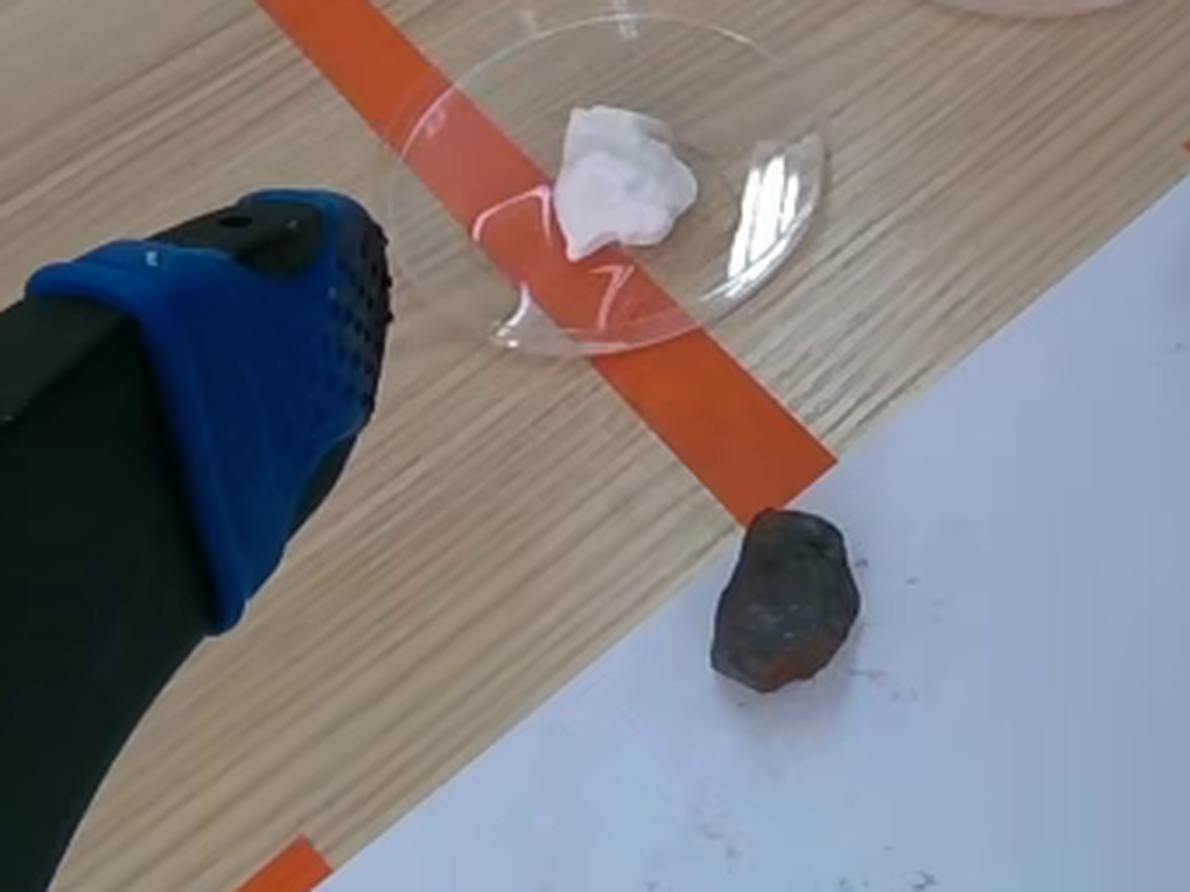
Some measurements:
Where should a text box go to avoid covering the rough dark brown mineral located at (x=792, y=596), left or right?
Left.
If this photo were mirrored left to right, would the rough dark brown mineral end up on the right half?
No.
